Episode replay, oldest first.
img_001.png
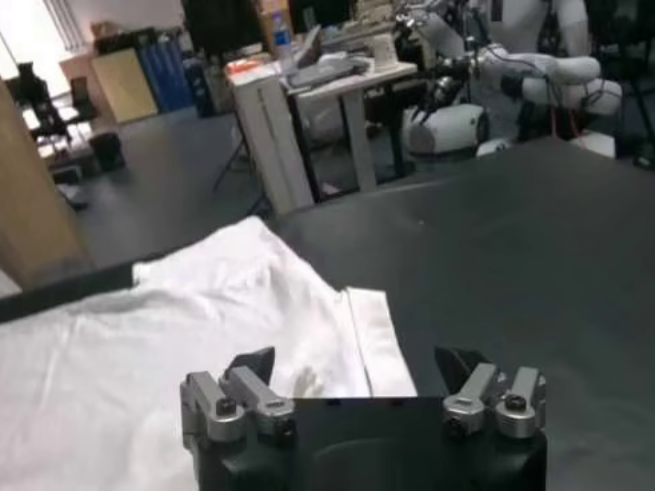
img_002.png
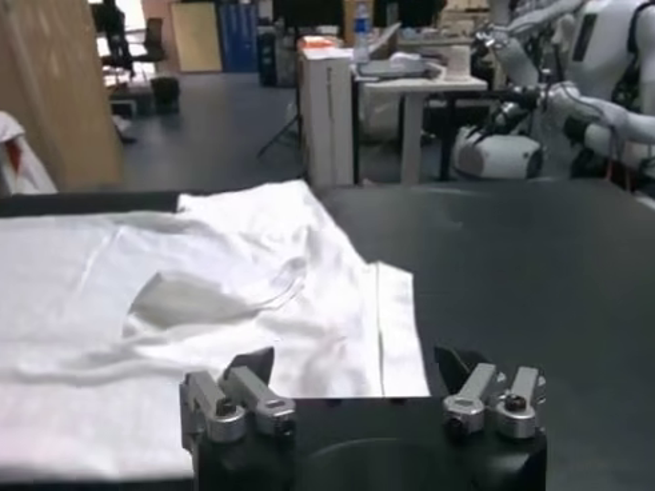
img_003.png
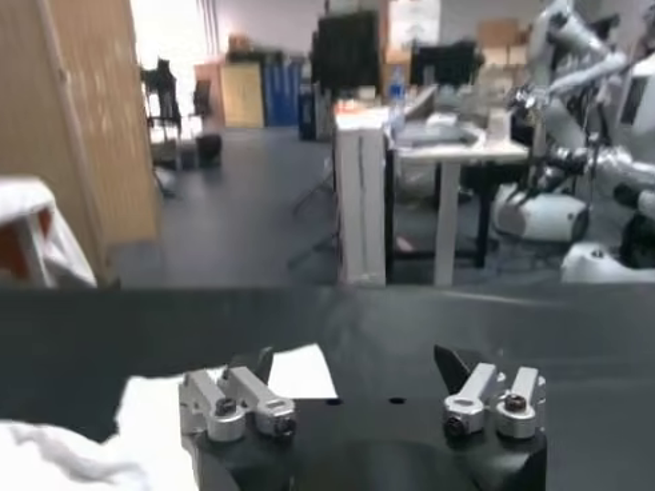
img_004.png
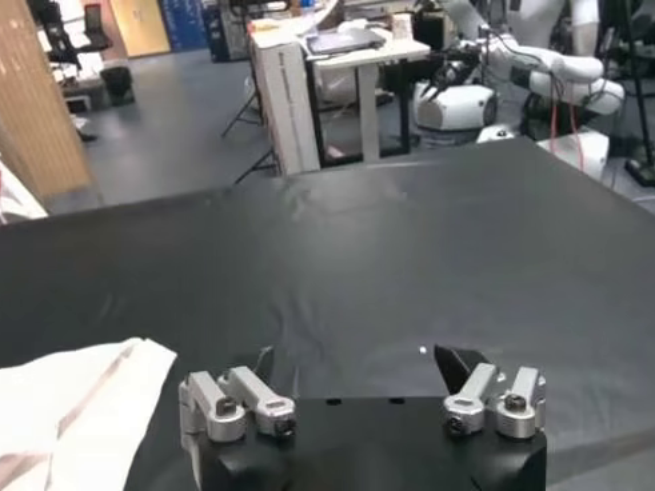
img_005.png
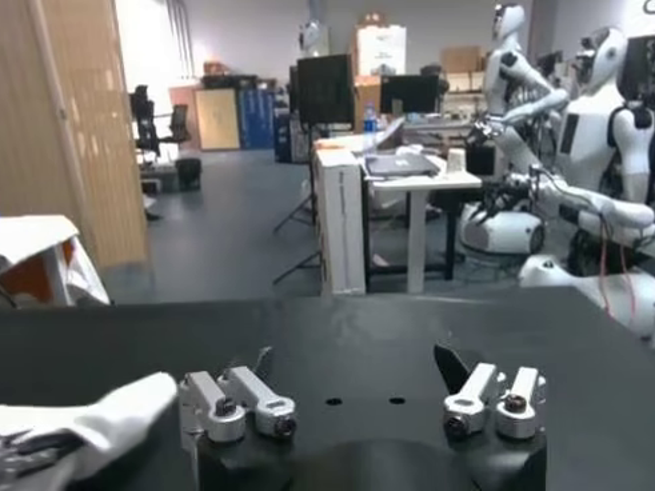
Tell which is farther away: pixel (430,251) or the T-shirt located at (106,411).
Pixel (430,251)
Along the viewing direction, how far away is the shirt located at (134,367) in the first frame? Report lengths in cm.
37.5 centimetres
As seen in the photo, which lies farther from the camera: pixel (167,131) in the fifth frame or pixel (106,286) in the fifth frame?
Pixel (167,131) in the fifth frame
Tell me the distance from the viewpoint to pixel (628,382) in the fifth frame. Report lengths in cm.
48.9 centimetres
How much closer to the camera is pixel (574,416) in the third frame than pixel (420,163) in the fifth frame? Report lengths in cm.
135.2 centimetres
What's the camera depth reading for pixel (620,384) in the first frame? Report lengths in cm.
25.5 centimetres
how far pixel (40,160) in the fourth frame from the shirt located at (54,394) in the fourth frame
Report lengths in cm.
238.8 centimetres
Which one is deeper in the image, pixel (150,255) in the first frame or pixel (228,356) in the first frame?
Pixel (150,255) in the first frame
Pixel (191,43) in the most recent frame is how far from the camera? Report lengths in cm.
659.0 centimetres
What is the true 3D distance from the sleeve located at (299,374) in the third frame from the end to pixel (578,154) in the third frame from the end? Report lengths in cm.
133.2 centimetres
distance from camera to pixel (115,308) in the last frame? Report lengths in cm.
70.8 centimetres
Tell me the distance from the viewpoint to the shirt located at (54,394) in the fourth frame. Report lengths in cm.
35.1 centimetres
